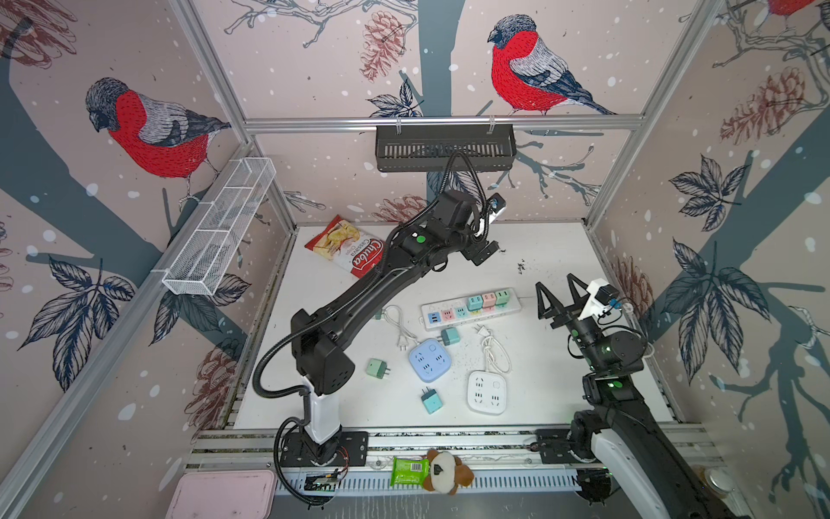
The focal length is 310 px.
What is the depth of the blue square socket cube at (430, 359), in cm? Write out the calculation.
Real size ≈ 11.0 cm
Opposite edges: (420, 341), (440, 377)
Size in the image = √((440 - 420)² + (377 - 341)²) = 41 px
Distance from the camera = focal length · real size / size in the image = 310 · 11.0 / 41 = 83.2 cm
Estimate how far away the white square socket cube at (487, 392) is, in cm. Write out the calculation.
Real size ≈ 10.3 cm
Opposite edges: (467, 392), (507, 392)
Size in the image = 507 - 467 = 40 px
Distance from the camera = focal length · real size / size in the image = 310 · 10.3 / 40 = 79.8 cm
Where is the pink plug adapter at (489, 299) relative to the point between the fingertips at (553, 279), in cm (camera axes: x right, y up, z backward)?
-10.6, -7.9, -20.9
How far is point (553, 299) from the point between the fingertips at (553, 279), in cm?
8.2
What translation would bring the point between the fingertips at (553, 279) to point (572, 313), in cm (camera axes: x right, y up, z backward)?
0.3, -6.2, 8.4
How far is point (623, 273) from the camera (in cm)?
107.5
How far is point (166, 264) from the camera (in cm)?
65.6
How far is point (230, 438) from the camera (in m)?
0.782
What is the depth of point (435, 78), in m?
0.880
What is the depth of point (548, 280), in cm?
105.7
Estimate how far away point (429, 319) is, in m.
0.935
